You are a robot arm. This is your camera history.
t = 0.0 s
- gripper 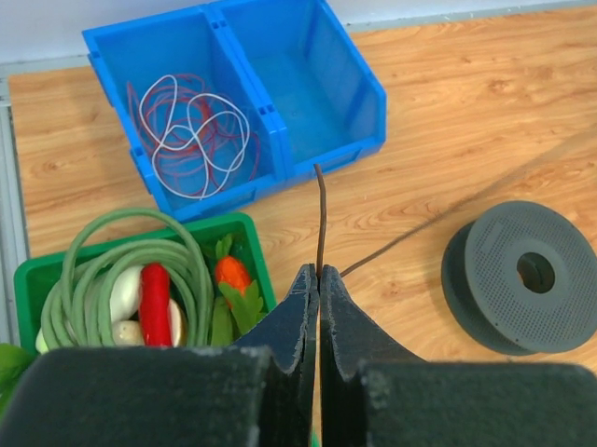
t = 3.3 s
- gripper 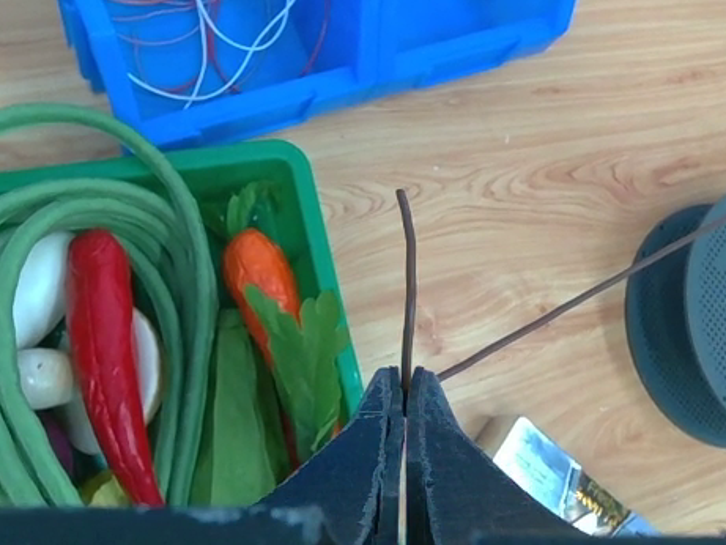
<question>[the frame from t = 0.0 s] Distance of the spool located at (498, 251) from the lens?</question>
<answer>The spool located at (498, 251) sits about 495 mm away.</answer>
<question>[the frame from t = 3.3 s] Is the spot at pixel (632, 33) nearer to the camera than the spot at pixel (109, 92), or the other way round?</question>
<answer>That would be the spot at pixel (109, 92).</answer>
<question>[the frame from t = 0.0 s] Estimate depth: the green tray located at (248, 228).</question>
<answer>The green tray located at (248, 228) sits about 469 mm away.</answer>
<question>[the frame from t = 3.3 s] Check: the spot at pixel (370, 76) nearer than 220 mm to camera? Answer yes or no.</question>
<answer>no</answer>
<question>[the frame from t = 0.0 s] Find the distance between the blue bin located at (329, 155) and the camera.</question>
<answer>Its depth is about 525 mm.</answer>
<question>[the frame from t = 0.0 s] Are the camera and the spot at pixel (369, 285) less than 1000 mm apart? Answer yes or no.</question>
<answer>yes</answer>
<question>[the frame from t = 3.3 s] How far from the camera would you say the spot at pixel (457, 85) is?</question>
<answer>About 501 mm from the camera.</answer>
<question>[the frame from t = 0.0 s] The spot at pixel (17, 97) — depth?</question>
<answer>About 564 mm.</answer>
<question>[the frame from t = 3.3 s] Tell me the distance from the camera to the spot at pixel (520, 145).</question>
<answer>Its depth is about 507 mm.</answer>
